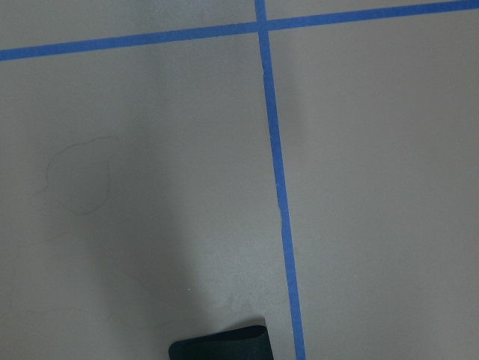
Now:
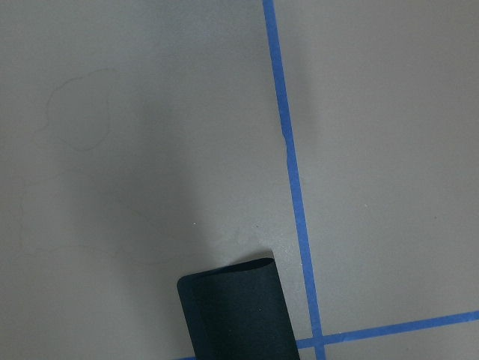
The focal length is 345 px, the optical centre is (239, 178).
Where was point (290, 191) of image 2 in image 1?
[284, 260]
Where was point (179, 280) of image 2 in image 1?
[171, 345]
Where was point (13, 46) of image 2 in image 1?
[16, 110]
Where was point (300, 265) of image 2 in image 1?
[291, 333]
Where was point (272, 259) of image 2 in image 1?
[264, 327]
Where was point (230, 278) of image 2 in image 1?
[222, 347]
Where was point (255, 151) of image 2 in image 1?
[251, 221]
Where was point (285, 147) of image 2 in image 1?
[280, 217]
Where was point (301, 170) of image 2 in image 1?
[295, 240]
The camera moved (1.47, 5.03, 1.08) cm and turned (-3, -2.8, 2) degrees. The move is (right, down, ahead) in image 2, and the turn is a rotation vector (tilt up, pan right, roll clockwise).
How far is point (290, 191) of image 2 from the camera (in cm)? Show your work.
Same point in image 1: (284, 260)
Lens distortion: small
Corrected for the turn = (284, 260) rotated by (3, 2.8, -2) degrees = (303, 240)
Disparity in y = 240 - 191 = 49 px
Pixels from centre = 240 - 178 = 62 px
Depth = (focal length × move down - pixels from centre × move ahead) / disparity = (345 × 5.03 - 62 × 1.08) / 49 = (1735.35 - 66.96) / 49 = 1668.39 / 49 = 34.0 cm
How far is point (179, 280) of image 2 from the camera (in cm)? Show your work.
Same point in image 1: (171, 345)
Lens distortion: small
Corrected for the turn = (171, 345) rotated by (3, 2.8, -2) degrees = (195, 324)
Disparity in y = 324 - 280 = 44 px
Pixels from centre = 324 - 178 = 146 px
Depth = (focal length × move down - pixels from centre × move ahead) / disparity = (345 × 5.03 - 146 × 1.08) / 44 = (1735.35 - 157.68) / 44 = 1577.67 / 44 = 35.9 cm
